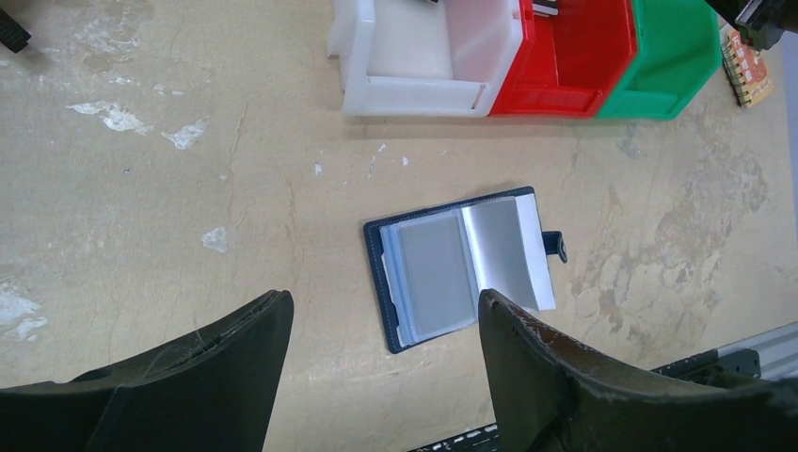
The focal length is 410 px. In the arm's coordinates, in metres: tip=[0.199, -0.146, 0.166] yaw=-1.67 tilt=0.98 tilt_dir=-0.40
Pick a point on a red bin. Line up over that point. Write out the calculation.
Red bin: pixel (577, 52)
Where the gripper would land: (303, 281)
Gap right in the image ≈ 0.238 m
Gap up in the image ≈ 0.210 m
Image right, in the arm's axes = (cos(yaw), sin(yaw)) = (cos(-1.67), sin(-1.67)) = (-0.099, -0.995)
Image up, in the arm's axes = (-sin(yaw), cos(yaw)) = (0.995, -0.099)
Move = gap right × image right + gap up × image up = 0.238 × (-0.099, -0.995) + 0.210 × (0.995, -0.099) = (0.185, -0.258) m
New position = tip + move = (0.199, -0.146) + (0.185, -0.258) = (0.384, -0.404) m
Length of the move = √(0.185² + (-0.258)²) = 0.317 m
Lined up before moving (within 0.02 m)? 0.317 ≥ 0.02, so no
